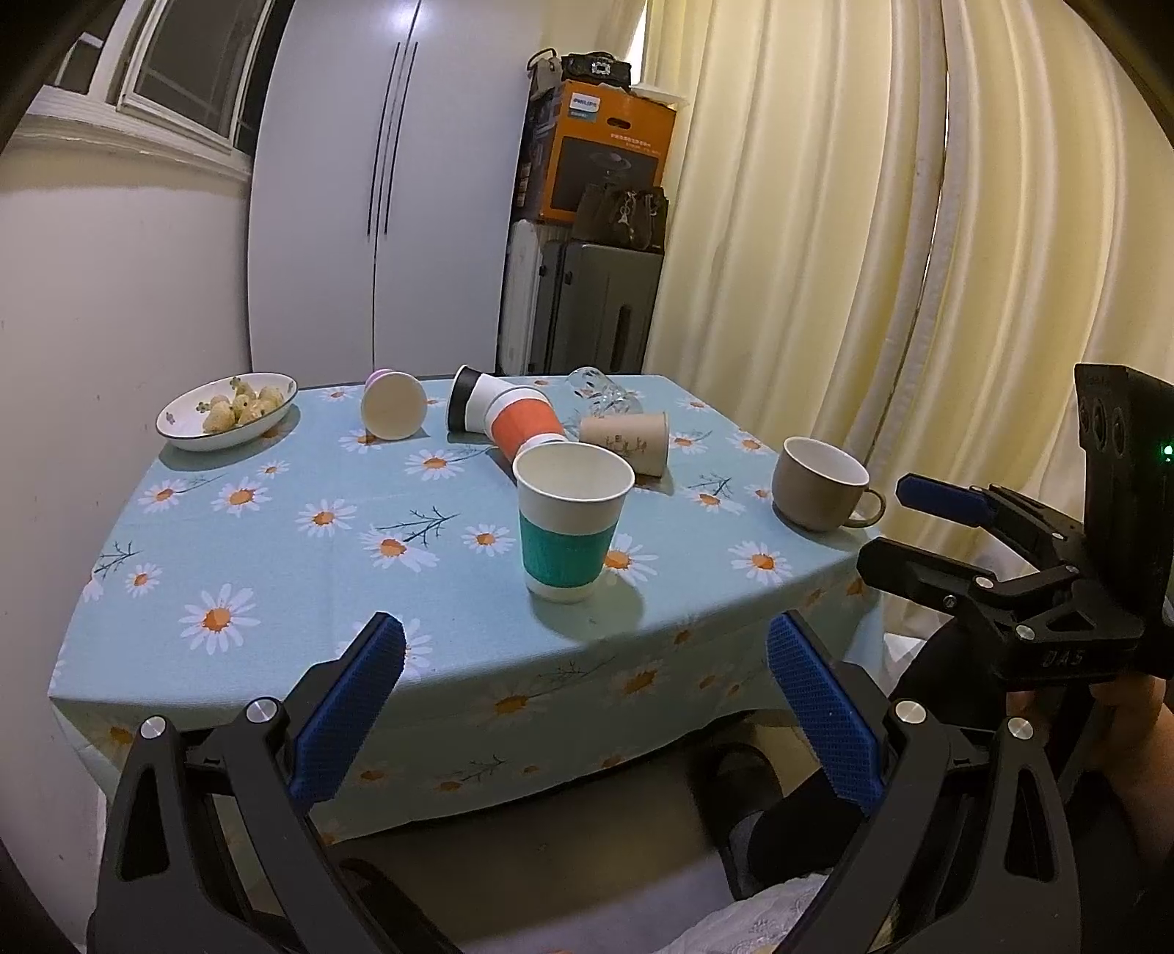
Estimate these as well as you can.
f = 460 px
The teal-sleeved cup located at 560,541, length end to end? (Unit: m)
Answer:
0.106 m
How far from the camera would you say the brown paper cup located at 637,439 is? (Unit: m)
Answer:
0.438 m
With the gripper opened to 0.1 m, will the teal-sleeved cup located at 560,541 fit between the fingers?
Answer:
Yes
Which sits in front relative to the camera, the teal-sleeved cup located at 560,541 or the beige mug located at 817,485?
Answer:
The teal-sleeved cup
